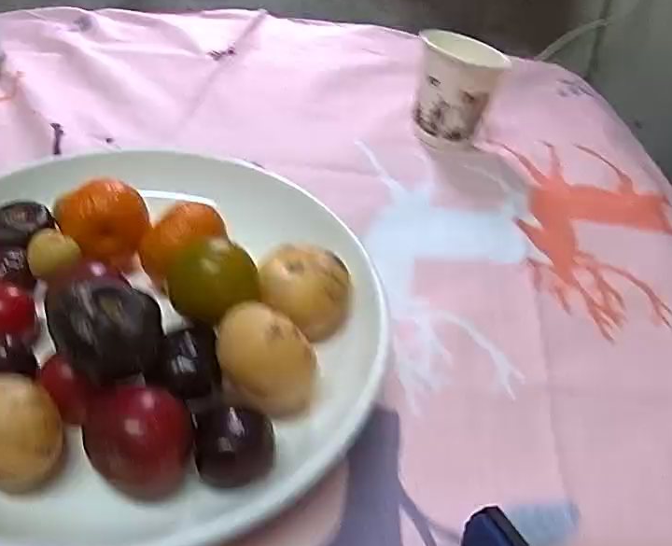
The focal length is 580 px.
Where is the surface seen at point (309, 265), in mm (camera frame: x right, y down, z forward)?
(-12, -3, 259)

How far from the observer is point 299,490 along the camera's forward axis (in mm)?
178

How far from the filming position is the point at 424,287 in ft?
1.035

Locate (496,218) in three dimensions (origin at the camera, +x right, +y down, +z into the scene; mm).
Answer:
(108, -38, 375)

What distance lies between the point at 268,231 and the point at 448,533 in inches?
7.19

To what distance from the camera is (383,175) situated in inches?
16.08

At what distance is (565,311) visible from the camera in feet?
1.027

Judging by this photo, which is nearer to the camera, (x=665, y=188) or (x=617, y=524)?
(x=617, y=524)

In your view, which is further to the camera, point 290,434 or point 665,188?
point 665,188

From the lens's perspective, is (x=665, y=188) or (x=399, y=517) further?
(x=665, y=188)

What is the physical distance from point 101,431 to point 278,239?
0.510 feet

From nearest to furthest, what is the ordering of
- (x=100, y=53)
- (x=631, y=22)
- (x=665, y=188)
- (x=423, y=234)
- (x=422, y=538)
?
(x=422, y=538) < (x=423, y=234) < (x=665, y=188) < (x=100, y=53) < (x=631, y=22)

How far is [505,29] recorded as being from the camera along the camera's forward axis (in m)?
1.069

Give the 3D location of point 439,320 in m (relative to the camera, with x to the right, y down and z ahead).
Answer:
(0.054, 0.024, 0.297)

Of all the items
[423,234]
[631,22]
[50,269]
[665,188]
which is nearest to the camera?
[50,269]

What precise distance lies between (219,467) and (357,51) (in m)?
0.516

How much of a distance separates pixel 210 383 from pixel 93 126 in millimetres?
294

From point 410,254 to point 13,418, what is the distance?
23.5cm

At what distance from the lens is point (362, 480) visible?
220 mm

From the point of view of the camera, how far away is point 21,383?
0.181 meters

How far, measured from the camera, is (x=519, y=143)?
0.476 metres

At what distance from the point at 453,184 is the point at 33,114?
13.39 inches

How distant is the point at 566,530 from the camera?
20.3cm
